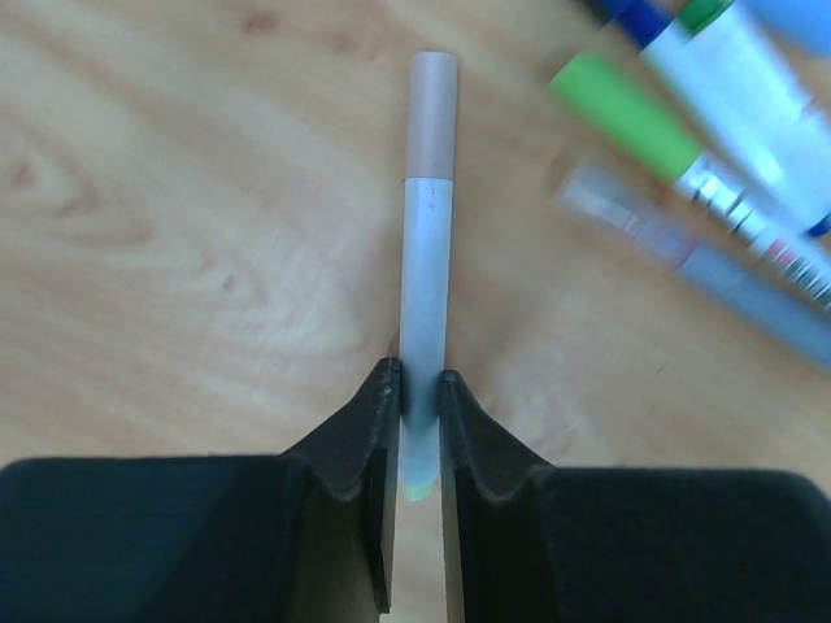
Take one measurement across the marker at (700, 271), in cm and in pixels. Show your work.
Actual size ≈ 1.1 cm
Opposite edges: (692, 284), (715, 248)
Size in pixels = √((715 - 692)² + (284 - 248)²) = 43 px
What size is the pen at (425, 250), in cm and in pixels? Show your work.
Actual size ≈ 12.4 cm
Opposite edges: (414, 499), (435, 51)
Size in pixels = √((435 - 414)² + (499 - 51)²) = 448 px
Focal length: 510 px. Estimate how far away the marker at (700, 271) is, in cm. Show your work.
Depth = focal length · actual size / size in pixels = 510 · 1.1 / 43 = 13.0 cm
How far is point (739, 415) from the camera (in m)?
0.156
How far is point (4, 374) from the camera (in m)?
0.151
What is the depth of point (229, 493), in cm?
3.3
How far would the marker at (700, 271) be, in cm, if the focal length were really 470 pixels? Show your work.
Depth = focal length · actual size / size in pixels = 470 · 1.1 / 43 = 12.0 cm
